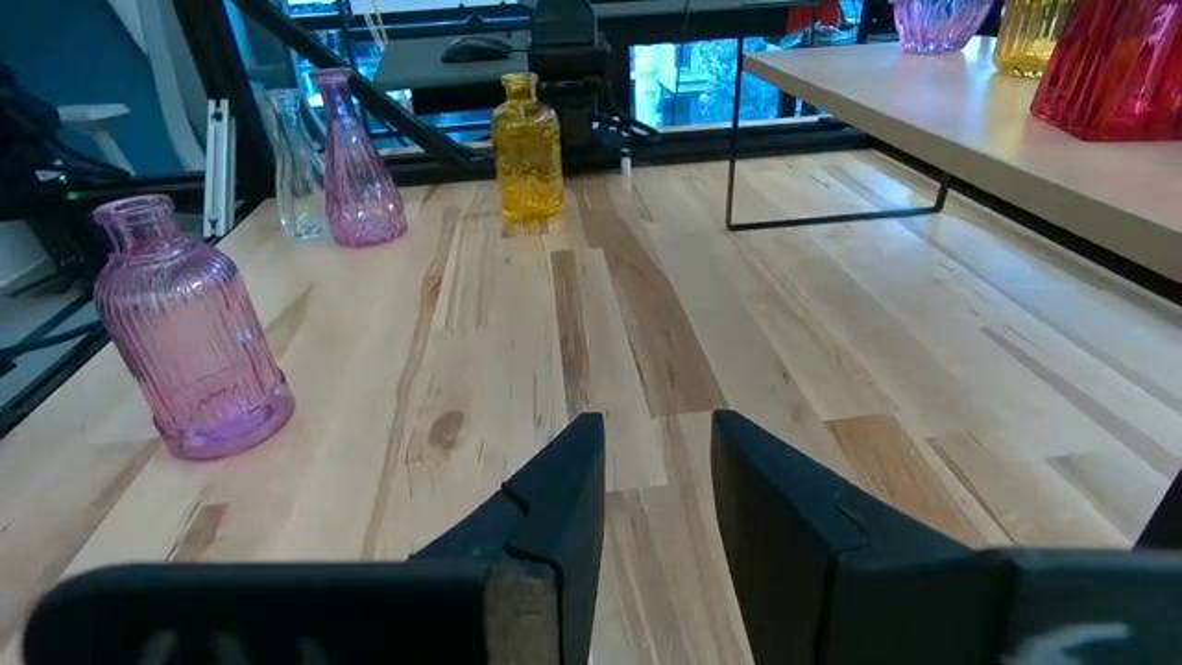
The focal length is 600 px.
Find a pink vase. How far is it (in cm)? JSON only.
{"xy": [174, 305], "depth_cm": 27.4}
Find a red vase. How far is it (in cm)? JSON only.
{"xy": [1110, 89], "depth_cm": 21.7}
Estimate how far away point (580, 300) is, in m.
0.44
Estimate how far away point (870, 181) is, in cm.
63.0
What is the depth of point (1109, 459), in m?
0.28
